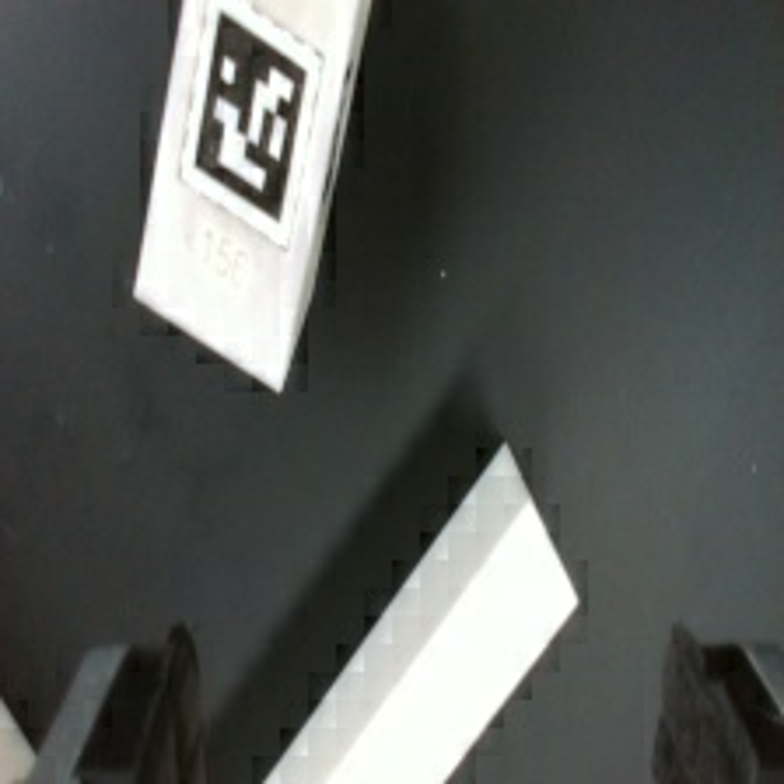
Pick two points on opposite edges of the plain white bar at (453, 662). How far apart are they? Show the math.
Real size ≈ 4.2 cm
Edges: (382, 612), (505, 699)
Size in the image = √((505 − 382)² + (699 − 612)²) = 151 px
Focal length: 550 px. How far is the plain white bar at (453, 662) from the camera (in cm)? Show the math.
Distance = focal length × real size ÷ size in the image = 550 × 4.2 ÷ 151 = 15.3 cm
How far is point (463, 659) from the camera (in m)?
0.14
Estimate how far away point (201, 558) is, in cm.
17.1
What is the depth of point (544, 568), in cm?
14.0
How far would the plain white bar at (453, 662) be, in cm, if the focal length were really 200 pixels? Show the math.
Distance = focal length × real size ÷ size in the image = 200 × 4.2 ÷ 151 = 5.6 cm
